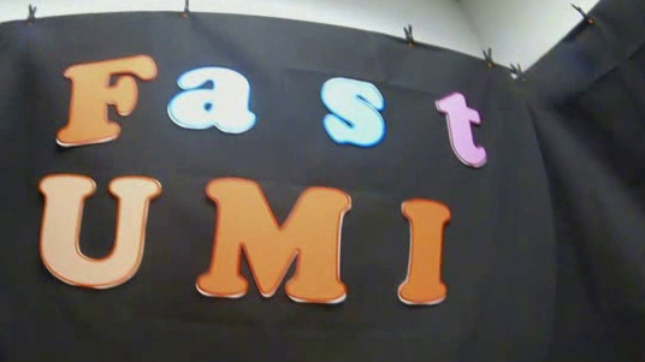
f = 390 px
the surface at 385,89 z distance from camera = 1.23 meters
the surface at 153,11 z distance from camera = 1.12 meters
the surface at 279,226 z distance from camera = 0.90 meters
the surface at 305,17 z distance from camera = 1.36 meters
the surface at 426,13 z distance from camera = 2.44 meters
